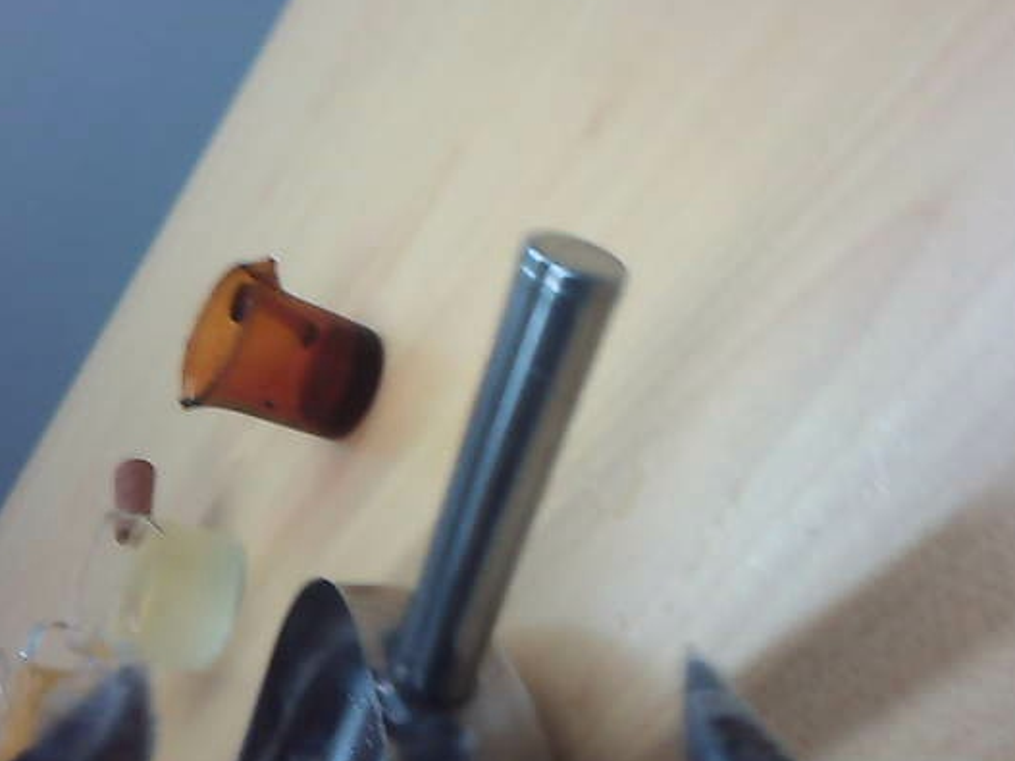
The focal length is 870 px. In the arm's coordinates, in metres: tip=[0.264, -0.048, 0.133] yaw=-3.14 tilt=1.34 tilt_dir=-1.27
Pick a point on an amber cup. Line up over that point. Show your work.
Amber cup: pixel (282, 353)
Spot straight below the gripper: below the picture
Gap right in the picture: about -0.179 m
Gap up in the picture: about 0.163 m
Picture right, in the arm's axes = (cos(yaw), sin(yaw)) = (cos(-3.14), sin(-3.14)) = (-1.000, -0.002)
Picture up, in the arm's axes = (-sin(yaw), cos(yaw)) = (0.002, -1.000)
Move = gap right * picture right + gap up * picture up = -0.179 * (-1.000, -0.002) + 0.163 * (0.002, -1.000) = (0.179, -0.163) m
Goal = tip + move = (0.264, -0.048) + (0.179, -0.163) = (0.443, -0.211) m
Length of the move = sqrt(0.179^2 + (-0.163)^2) = 0.242 m
Already lined up (within 0.02 m)? 0.242 >= 0.02, so no
